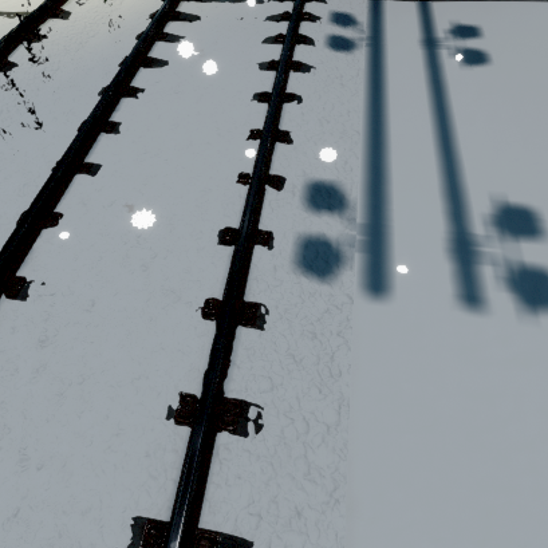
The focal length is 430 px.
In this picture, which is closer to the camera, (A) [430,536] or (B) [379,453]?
(A) [430,536]

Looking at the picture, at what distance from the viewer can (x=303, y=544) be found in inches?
99.6

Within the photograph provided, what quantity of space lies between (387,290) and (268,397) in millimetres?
1493

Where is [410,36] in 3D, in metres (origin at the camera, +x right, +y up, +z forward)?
(2.03, 3.59, 6.94)

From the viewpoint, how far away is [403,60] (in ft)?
21.2

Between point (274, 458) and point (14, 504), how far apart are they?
169 cm

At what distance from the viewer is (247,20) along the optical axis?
6951 mm

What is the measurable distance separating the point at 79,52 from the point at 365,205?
17.1 feet

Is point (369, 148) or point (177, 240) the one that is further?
point (369, 148)

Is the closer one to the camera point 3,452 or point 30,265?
point 3,452

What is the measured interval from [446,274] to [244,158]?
2351 mm

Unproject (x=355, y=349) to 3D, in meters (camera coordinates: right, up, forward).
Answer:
(0.63, -0.60, 3.50)

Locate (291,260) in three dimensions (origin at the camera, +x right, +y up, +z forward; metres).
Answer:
(0.14, 0.11, 3.88)

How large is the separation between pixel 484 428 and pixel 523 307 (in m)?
1.19

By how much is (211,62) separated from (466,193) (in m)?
3.31

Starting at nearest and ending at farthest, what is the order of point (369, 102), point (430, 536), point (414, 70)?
point (430, 536) < point (369, 102) < point (414, 70)

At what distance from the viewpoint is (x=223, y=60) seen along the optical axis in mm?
6119

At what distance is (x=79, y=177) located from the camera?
4.50 meters

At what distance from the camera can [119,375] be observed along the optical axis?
3108mm

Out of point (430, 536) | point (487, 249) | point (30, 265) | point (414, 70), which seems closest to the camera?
point (430, 536)

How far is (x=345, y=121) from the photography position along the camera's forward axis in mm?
5347

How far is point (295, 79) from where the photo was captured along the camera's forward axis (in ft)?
18.9

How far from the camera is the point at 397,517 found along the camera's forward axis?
2.73 meters
